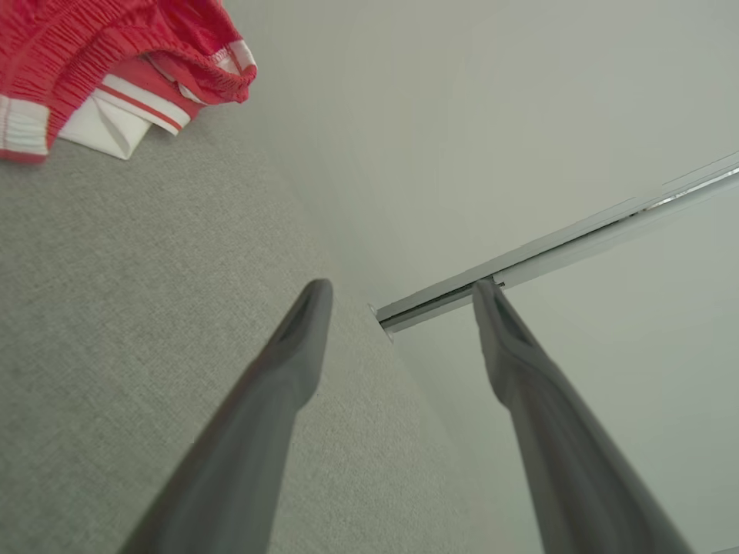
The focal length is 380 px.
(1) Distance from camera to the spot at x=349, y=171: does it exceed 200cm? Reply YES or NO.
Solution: NO.
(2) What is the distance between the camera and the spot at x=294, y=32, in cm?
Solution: Depth: 60.2cm.
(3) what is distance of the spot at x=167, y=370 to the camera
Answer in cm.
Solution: 20.4cm, roughly.
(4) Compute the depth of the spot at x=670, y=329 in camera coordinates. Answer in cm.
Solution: Looks like 61.2cm.
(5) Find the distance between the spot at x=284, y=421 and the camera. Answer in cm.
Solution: The camera is 7.6cm from the spot at x=284, y=421.
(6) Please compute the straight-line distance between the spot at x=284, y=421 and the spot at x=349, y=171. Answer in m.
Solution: Just about 0.643m.
